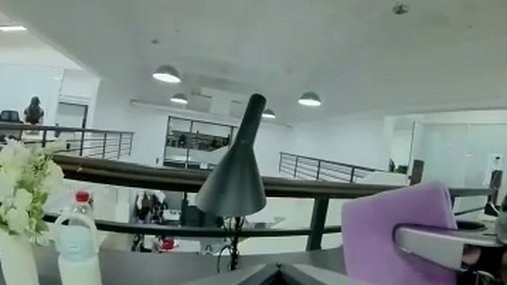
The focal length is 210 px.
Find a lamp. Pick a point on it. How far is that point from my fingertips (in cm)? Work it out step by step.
Where the fingertips would meet: pixel (296, 255), depth ≈ 11.0 cm
Lamp: pixel (231, 190), depth ≈ 38.4 cm
Ahead = object depth - fingertip depth = 38.4 - 11.0 = 27.4 cm
Right of the fingertips ≈ -10.0 cm
Down from the fingertips ≈ 0.9 cm
Straight-line distance = sqrt(ahead^2 + right^2 + down^2) = sqrt(27.4^2 + (-10.0)^2 + 0.9^2) = 29.2 cm
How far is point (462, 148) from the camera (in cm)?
386.1
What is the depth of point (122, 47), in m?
3.58
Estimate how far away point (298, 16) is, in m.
3.26
